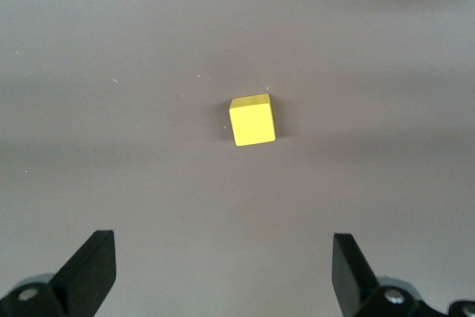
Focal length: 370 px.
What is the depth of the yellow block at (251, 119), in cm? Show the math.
Real size ≈ 4.8 cm
Edge pixels: (232, 123), (271, 117)
Size in the image = √((271 − 232)² + (123 − 117)²) = 39 px
Distance = focal length × real size ÷ size in the image = 370 × 4.8 ÷ 39 = 45.5 cm
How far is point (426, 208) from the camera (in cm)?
53.5
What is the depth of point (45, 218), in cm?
55.0
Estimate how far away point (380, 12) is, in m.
0.460
